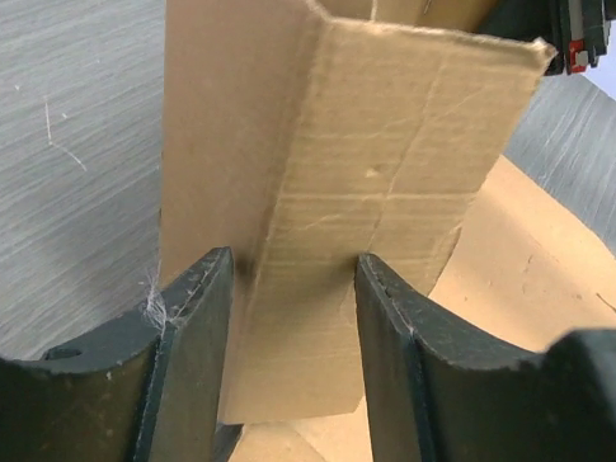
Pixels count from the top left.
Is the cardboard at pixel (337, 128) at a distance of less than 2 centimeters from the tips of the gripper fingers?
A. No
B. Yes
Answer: A
